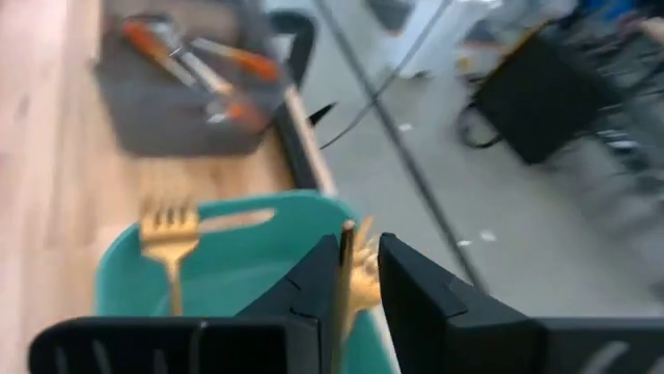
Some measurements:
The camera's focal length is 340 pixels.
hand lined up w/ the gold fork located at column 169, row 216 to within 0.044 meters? No.
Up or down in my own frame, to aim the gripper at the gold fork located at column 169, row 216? down
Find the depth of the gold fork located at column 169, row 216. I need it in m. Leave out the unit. 0.176
